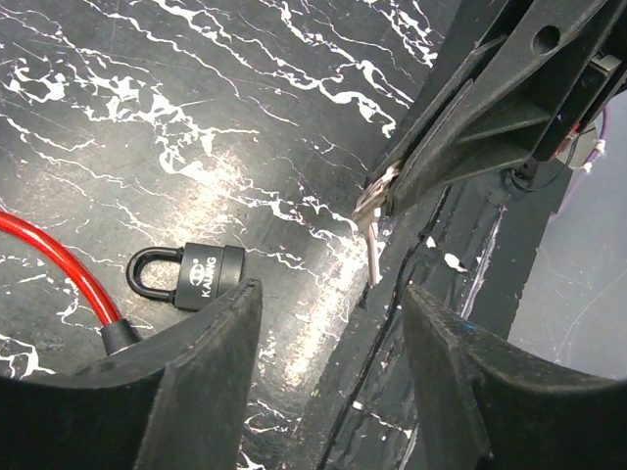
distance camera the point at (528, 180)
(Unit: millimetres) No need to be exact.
roughly 458 mm
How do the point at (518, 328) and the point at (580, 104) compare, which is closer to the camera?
the point at (580, 104)
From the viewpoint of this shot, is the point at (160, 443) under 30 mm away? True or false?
false
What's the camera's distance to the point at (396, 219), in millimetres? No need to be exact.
roughly 416 mm
